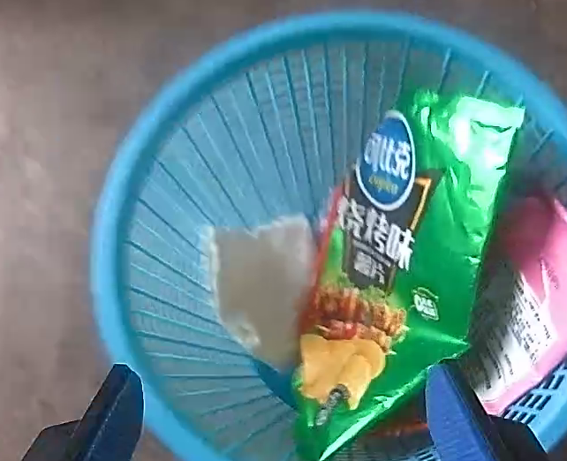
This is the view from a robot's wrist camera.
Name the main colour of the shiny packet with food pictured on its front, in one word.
Green
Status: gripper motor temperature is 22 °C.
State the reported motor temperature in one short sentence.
The gripper motor temperature is 22 °C.
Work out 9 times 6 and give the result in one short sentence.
Nine times six is 54.
Measured from the camera, is the surface at (x=375, y=50) farther than the blue basket near (x=132, y=200)?
Yep
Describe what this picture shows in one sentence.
A blue plastic basket on a brownish surface holds a shiny green snack packet, a pink package and a small pale piece of material, with dark gripper fingers at the bottom edge.
what depth is the surface at (x=268, y=138) at
Its depth is about 368 mm.
Could you estimate how far the surface at (x=139, y=1) is from the camera?
600 mm, roughly.
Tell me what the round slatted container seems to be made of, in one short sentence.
It seems to be made of plastic.
